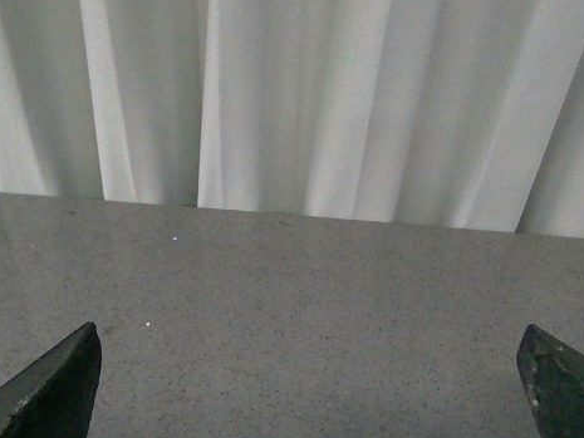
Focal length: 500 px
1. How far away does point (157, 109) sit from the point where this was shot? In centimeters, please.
63.2 cm
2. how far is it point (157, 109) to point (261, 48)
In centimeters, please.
15.8 cm
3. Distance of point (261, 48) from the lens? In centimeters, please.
57.3 cm
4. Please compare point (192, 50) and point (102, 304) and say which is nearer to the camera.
point (102, 304)
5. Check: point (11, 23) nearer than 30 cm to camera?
nope
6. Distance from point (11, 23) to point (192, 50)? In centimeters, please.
21.0 cm
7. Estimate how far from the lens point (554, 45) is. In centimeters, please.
55.1 cm
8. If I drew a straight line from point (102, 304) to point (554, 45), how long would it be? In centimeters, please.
54.7 cm
